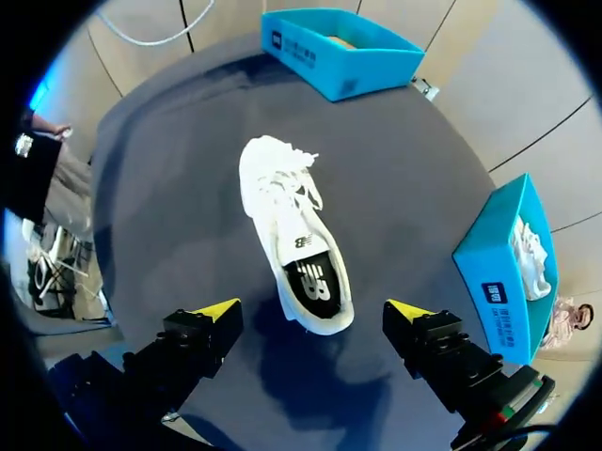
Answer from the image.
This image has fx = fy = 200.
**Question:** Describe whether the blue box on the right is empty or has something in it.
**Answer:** Has something white in it

**Question:** Is the surface at column 389, row 103 farther from the camera than the dark table at column 180, row 151, or is it the other way around? Format: JSON
**Answer:** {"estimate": "surface at column 389, row 103"}

**Question:** distance from the surface at column 227, row 183 to the dark table at column 180, row 151 in centimeters? Format: JSON
**Answer:** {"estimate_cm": 15}

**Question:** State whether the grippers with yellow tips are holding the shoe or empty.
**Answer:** Empty, not holding it

**Question:** Find the distance between the surface at column 352, row 323 and the camera. Give it in centimeters. Format: JSON
**Answer:** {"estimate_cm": 28}

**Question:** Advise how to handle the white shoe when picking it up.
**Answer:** Grip it gently by the sides near the heel so the soft upper isn't crushed.

